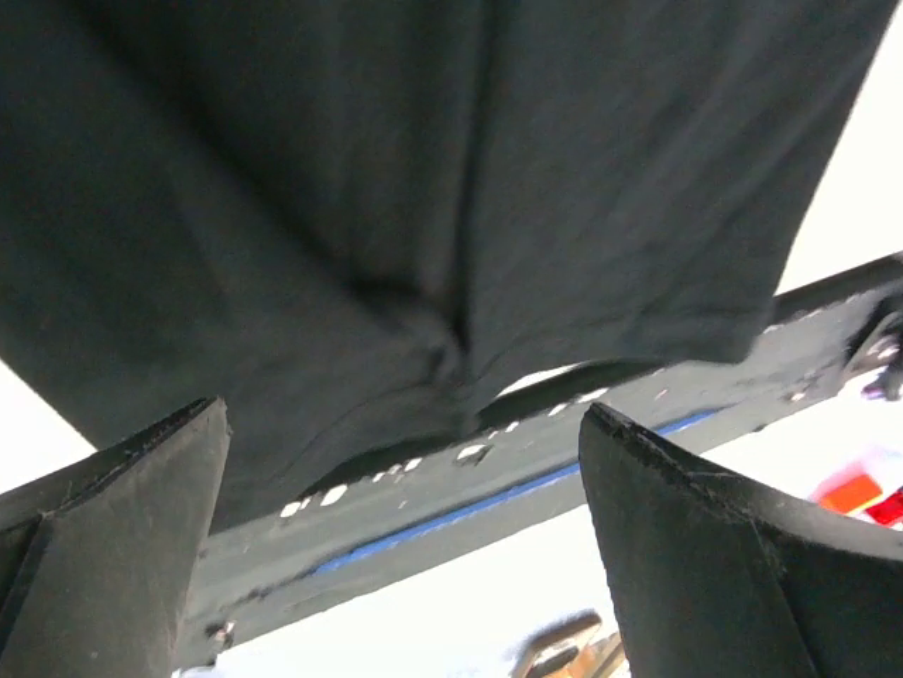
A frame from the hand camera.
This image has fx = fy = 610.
- Is the gripper to the left of the cloth located at x=353, y=170 in the image? Write 1 for yes and 0 for no.
- 0
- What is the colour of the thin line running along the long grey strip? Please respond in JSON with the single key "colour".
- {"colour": "blue"}
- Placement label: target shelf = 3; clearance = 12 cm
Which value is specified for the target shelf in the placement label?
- The value specified for the target shelf is 3.
- How far in front of the tool tip does the cloth located at x=353, y=170 sit along the approach axis, ignoring sideways offset (mm)?
- 42 mm
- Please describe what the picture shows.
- A gripper's two fingers are positioned near a dark, creased piece of fabric that partly overlaps a long grey strip above a white surface.
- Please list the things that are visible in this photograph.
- The photograph shows a dark piece of fabric, two gripper fingers, a long grey strip with a blue line along it, a white surface, and some blurred items near the edges.
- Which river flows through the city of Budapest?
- The Danube flows through the city of Budapest.
